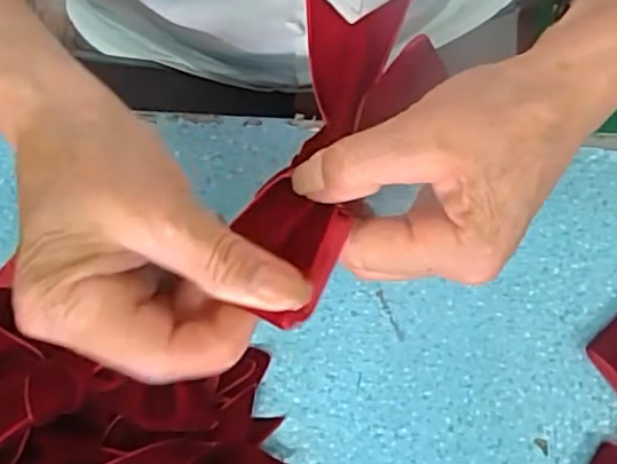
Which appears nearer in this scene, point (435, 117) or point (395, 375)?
point (435, 117)

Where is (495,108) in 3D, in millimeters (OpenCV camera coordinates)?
(62, -41, 213)

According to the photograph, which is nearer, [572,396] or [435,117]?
[435,117]

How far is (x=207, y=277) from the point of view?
0.219 m

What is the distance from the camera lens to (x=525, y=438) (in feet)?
1.044

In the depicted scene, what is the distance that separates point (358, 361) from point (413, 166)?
133mm

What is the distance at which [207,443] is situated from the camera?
0.997 feet

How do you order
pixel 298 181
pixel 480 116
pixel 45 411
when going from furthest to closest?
pixel 45 411 > pixel 298 181 > pixel 480 116

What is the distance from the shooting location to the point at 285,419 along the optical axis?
0.323 meters

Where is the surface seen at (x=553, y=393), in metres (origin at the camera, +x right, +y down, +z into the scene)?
(0.115, 0.074, 0.318)

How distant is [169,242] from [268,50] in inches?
6.95

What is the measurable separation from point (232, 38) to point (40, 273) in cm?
18.9

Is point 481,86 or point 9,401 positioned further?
point 9,401

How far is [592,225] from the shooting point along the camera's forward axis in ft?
1.043

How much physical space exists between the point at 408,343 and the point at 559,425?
79 millimetres

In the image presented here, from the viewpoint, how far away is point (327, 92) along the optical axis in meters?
0.251

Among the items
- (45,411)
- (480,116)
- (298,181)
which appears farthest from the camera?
(45,411)

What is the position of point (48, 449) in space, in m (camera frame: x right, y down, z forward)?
(-0.109, 0.090, 0.298)

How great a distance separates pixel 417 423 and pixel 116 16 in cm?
30.9

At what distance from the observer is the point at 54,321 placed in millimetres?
213

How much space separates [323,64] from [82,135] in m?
0.092

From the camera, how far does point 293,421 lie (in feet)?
1.059

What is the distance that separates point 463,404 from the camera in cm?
32.0
